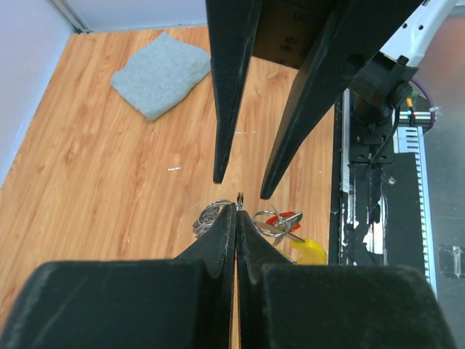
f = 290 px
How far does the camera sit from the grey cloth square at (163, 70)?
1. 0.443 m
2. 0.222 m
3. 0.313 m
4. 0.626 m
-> 4.
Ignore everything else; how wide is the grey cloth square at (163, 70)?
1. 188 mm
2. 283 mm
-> 1.
